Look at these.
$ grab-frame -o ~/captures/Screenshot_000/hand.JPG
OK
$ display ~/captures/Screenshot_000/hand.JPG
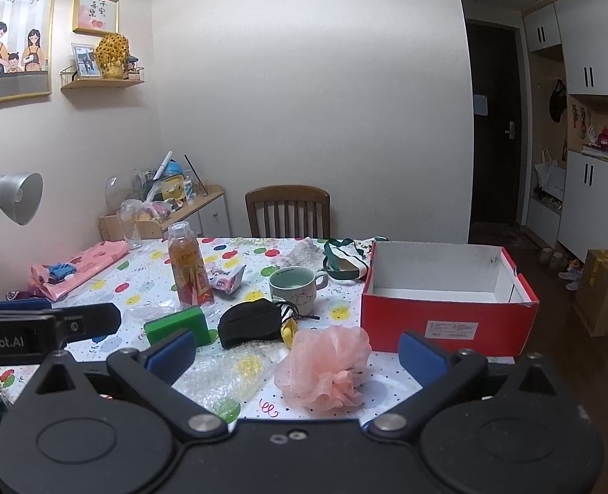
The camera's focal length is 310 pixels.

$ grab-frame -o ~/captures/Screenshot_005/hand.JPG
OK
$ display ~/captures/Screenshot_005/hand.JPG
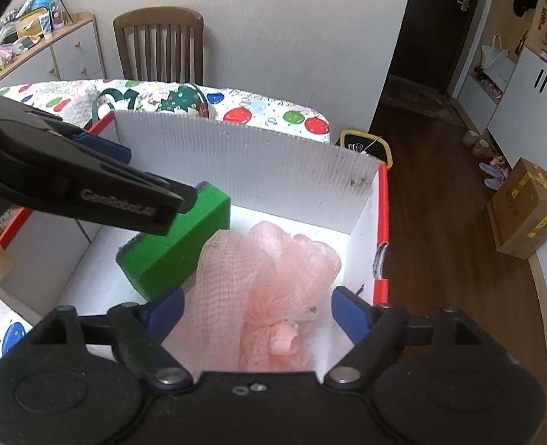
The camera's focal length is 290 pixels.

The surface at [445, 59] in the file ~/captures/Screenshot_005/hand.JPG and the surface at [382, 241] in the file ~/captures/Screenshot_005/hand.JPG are 291.9 cm apart.
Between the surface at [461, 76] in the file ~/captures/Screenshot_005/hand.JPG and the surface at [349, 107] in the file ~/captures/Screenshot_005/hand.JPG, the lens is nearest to the surface at [349, 107] in the file ~/captures/Screenshot_005/hand.JPG.
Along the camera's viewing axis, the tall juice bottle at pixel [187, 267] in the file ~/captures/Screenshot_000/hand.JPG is 58.5 cm out.
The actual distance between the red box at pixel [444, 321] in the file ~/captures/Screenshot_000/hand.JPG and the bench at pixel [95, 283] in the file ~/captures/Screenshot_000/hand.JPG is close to 89.9 cm.
